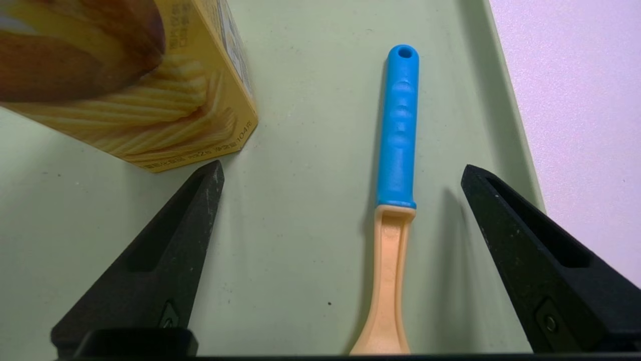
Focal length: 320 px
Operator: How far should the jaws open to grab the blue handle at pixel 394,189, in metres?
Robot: 0.013 metres
